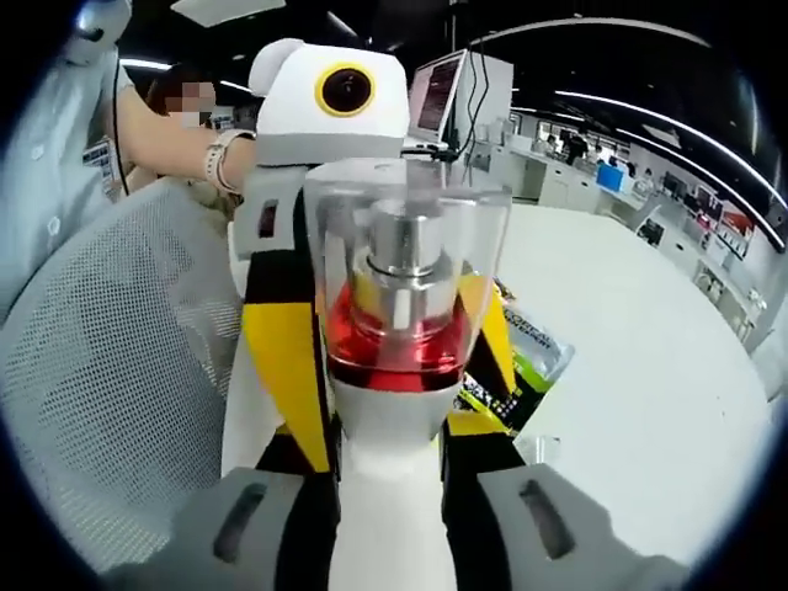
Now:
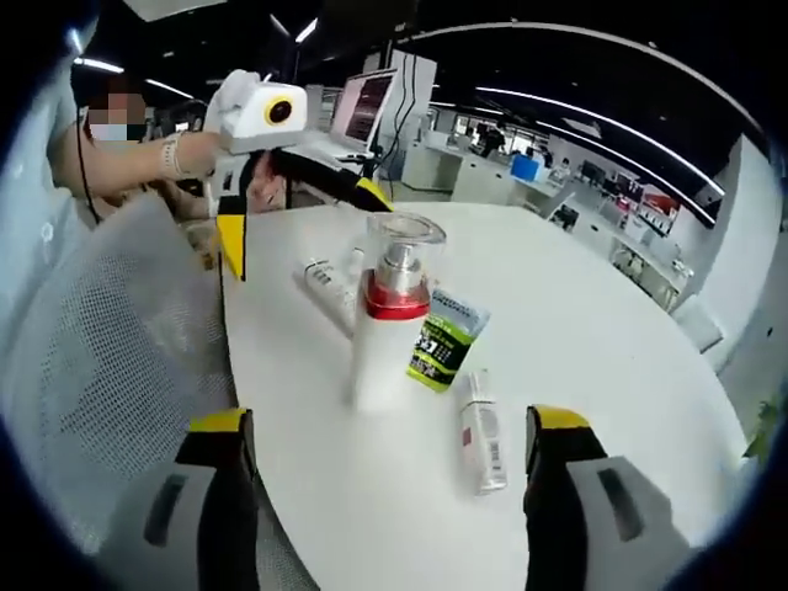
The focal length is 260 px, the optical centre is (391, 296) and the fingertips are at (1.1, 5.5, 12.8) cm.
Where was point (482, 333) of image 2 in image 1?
[562, 375]
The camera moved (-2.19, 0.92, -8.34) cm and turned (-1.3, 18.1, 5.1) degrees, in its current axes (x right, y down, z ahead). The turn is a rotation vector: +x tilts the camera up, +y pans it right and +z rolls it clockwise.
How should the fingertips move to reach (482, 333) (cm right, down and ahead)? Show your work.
In image 1: (562, 375)
Lens distortion: too large to triangulate
Estimated depth ≈ 32.2 cm
Right of the camera ≈ 11.8 cm
Down from the camera ≈ 4.8 cm
From the fingertips = (right, down, depth) - fingertips = (11.8, 4.8, 32.2) - (1.1, 5.5, 12.8) = (10.7, -0.7, 19.4) cm
Is that point where the fingertips would close? no
